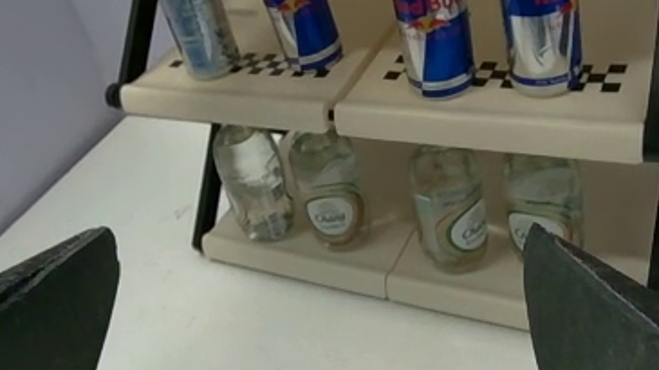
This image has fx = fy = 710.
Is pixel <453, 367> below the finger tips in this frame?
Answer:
Yes.
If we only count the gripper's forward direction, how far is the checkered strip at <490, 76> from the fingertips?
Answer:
31.7 cm.
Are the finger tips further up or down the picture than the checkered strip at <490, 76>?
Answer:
Down.
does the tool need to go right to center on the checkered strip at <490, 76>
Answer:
Yes.
